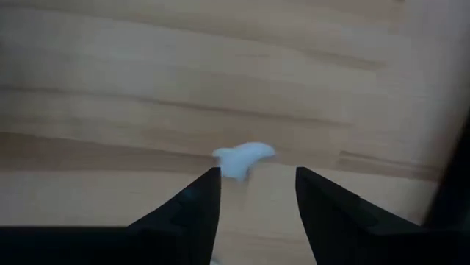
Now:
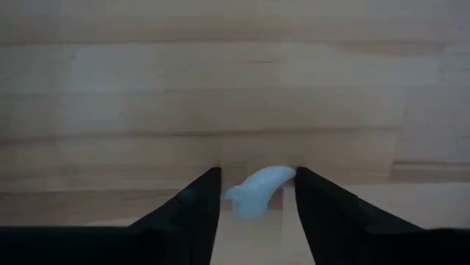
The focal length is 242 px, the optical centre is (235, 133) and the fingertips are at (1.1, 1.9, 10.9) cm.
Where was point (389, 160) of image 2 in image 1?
[337, 151]
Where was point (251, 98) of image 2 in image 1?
[239, 84]
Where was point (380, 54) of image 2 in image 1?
[339, 66]
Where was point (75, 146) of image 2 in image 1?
[82, 101]
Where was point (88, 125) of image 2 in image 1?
[98, 85]
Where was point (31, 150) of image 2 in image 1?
[40, 98]
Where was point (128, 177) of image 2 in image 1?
[126, 135]
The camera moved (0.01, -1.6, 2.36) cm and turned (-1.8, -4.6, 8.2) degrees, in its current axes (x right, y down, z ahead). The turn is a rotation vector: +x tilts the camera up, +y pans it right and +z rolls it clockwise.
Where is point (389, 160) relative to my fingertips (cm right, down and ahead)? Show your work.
Match in image 1: (337, 151)
Lens distortion: small
Corrected for the turn = (337, 151) rotated by (1.8, 4.6, -8.2) degrees = (362, 127)
Parallax in y = 127 − 160 = -33 px
Pixels from centre = 127 − 133 = -6 px
Depth = (focal length × move down − pixels from centre × move ahead) ÷ parallax = (242 × (-1.6) − (-6) × 2.36) ÷ (-33) = (-387.2 − (-14.16)) ÷ (-33) = -373.04 ÷ (-33) = 11.3 cm
Right of the camera = (x − centre x) × depth ÷ focal length = (389 − 235) × 11.3 ÷ 242 = 7.2 cm
Down from the camera = (y − centre y) × depth ÷ focal length = (160 − 133) × 11.3 ÷ 242 = 1.3 cm
From the fingertips = (right, down, depth) − fingertips = (7.2, 1.3, 11.3) − (1.1, 1.9, 10.9) = (6.1, -0.6, 0.4) cm
If I closed now, would that point be between the fingertips? no
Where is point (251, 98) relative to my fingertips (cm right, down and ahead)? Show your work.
Match in image 1: (239, 84)
Lens distortion: small
Corrected for the turn = (239, 84) rotated by (1.8, 4.6, -8.2) degrees = (251, 74)
Parallax in y = 74 − 98 = -24 px
Pixels from centre = 74 − 133 = -59 px
Depth = (focal length × move down − pixels from centre × move ahead) ÷ parallax = (242 × (-1.6) − (-59) × 2.36) ÷ (-24) = (-387.2 − (-139.24)) ÷ (-24) = -247.96 ÷ (-24) = 10.3 cm
Right of the camera = (x − centre x) × depth ÷ focal length = (251 − 235) × 10.3 ÷ 242 = 0.7 cm
Down from the camera = (y − centre y) × depth ÷ focal length = (98 − 133) × 10.3 ÷ 242 = -1.5 cm
From the fingertips = (right, down, depth) − fingertips = (0.7, -1.5, 10.3) − (1.1, 1.9, 10.9) = (-0.4, -3.4, -0.6) cm
If I closed now, would that point be between the fingertips? no
